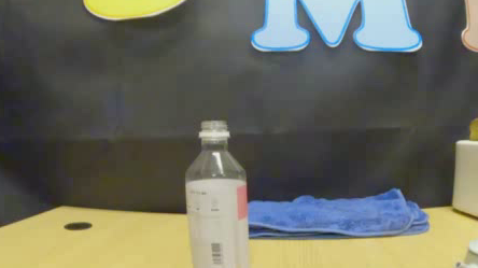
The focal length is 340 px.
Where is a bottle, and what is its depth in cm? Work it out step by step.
Location: (215, 179)
Edges: (187, 212), (247, 208)
Apparent size = √((247 − 187)² + (212 − 208)²) = 60 px
Physical size ≈ 6.2 cm
Distance from the camera = focal length × physical size / apparent size = 340 × 6.2 / 60 = 35.1 cm
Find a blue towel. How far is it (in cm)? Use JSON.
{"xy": [373, 216], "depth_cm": 60.7}
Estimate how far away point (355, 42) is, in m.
0.715
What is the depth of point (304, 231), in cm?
58.1
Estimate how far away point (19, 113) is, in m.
0.684
